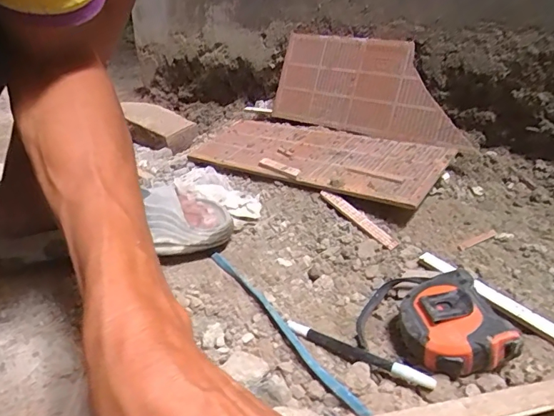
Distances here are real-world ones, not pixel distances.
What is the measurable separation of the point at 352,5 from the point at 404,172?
1.130 feet

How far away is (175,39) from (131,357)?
1012 mm

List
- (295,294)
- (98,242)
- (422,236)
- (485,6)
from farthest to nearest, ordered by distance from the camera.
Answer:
(485,6) → (422,236) → (295,294) → (98,242)

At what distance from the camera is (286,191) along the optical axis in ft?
2.18

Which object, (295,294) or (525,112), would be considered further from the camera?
(525,112)

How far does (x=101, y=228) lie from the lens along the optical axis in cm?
26.3

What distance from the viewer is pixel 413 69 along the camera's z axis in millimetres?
735

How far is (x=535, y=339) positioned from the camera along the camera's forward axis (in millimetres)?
425

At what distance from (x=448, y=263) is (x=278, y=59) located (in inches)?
22.41

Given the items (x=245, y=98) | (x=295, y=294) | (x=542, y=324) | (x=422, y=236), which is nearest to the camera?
(x=542, y=324)

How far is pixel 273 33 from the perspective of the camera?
0.90 metres

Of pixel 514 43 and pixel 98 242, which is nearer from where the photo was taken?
pixel 98 242

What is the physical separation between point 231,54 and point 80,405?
0.81 metres

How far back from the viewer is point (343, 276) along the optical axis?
1.751 feet

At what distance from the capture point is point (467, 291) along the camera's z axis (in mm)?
421

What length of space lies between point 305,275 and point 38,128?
1.049 ft

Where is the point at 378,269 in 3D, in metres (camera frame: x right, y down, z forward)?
(0.117, 0.070, 0.528)

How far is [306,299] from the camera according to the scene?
1.651 ft

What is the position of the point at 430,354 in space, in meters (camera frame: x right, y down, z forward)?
(0.130, 0.124, 0.391)

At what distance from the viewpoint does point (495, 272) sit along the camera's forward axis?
0.49 meters

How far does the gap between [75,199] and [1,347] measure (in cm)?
24.8

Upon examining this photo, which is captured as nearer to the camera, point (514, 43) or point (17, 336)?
point (17, 336)

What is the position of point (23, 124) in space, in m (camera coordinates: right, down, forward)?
(-0.182, -0.060, 0.331)
